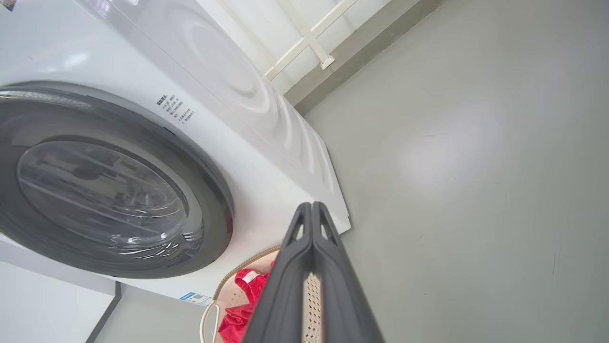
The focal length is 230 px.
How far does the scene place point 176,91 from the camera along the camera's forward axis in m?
0.348

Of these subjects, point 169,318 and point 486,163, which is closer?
point 486,163

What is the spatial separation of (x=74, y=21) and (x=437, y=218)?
69.4 cm

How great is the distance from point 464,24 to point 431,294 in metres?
0.950

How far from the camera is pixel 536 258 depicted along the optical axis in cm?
36.8

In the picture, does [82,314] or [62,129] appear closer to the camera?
[62,129]

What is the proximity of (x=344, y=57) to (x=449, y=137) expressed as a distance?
0.778m

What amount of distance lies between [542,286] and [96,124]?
723 millimetres

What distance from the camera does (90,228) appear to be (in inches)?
21.63

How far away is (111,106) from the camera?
32.5 cm

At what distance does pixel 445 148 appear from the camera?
598 millimetres

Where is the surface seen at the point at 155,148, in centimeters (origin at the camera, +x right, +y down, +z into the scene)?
(-23.1, -6.5, 36.3)

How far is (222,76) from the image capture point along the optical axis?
482 mm

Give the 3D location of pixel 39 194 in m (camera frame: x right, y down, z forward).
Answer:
(-0.555, 0.010, 0.466)

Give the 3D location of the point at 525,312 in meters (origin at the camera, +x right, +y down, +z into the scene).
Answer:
(0.347, 0.190, 0.341)

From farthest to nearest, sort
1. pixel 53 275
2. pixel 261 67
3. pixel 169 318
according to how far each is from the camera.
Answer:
1. pixel 53 275
2. pixel 261 67
3. pixel 169 318

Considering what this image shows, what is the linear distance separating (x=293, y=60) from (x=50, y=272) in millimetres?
2127

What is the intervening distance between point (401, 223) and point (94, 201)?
71.4cm

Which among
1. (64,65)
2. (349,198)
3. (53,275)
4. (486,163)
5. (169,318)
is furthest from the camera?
(53,275)

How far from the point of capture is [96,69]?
1.040ft

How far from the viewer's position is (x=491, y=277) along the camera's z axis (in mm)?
395

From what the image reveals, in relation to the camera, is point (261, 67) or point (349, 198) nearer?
point (349, 198)

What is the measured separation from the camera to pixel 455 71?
723 millimetres
